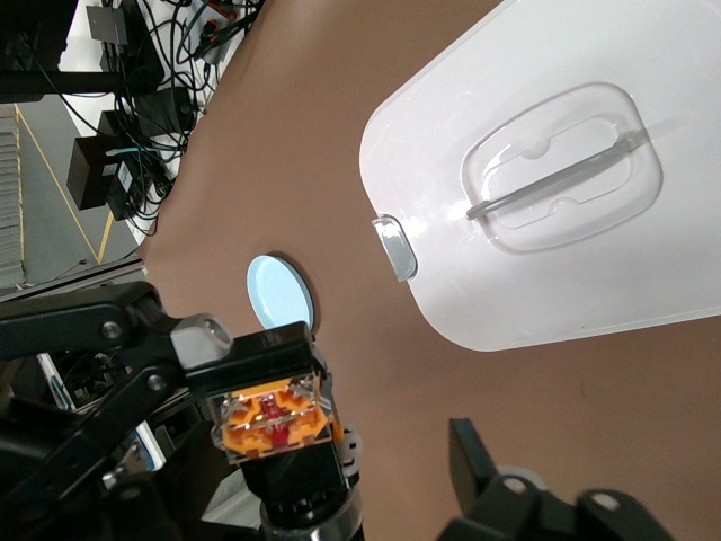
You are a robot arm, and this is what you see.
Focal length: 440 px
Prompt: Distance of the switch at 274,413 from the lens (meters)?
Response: around 0.109 m

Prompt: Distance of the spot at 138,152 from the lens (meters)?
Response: around 1.009 m

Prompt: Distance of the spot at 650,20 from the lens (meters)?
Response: around 0.240 m

